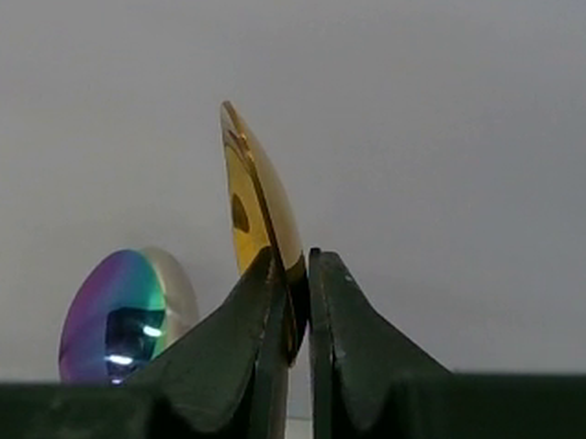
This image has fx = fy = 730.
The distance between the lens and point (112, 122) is 29.9 cm.
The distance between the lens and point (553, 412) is 3.3 cm.
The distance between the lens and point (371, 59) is 28.1 cm.
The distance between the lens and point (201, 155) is 31.5 cm.
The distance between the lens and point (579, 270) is 39.2 cm.
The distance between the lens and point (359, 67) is 28.4 cm.
